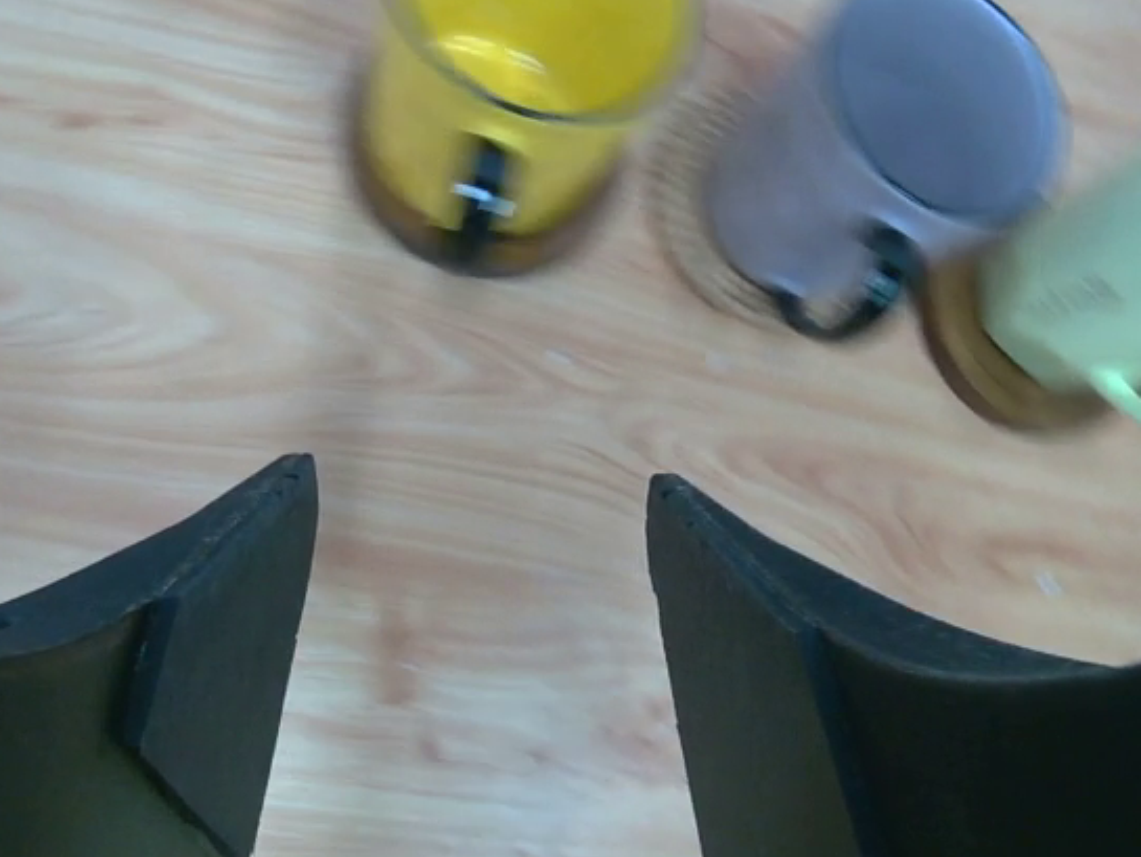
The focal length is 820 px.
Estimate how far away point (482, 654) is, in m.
0.269
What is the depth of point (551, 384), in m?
0.299
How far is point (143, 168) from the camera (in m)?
0.282
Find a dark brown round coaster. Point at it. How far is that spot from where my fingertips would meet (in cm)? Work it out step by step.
Where the fingertips would meet: pixel (480, 486), depth ≈ 14.9 cm
Dark brown round coaster: pixel (985, 378), depth ≈ 33.3 cm
Ahead = object depth - fingertip depth = 33.3 - 14.9 = 18.4 cm
Right of the fingertips ≈ 20.6 cm
Down from the fingertips ≈ -2.1 cm
Straight-line distance = √(ahead² + right² + down²) = √(18.4² + 20.6² + (-2.1)²) = 27.7 cm
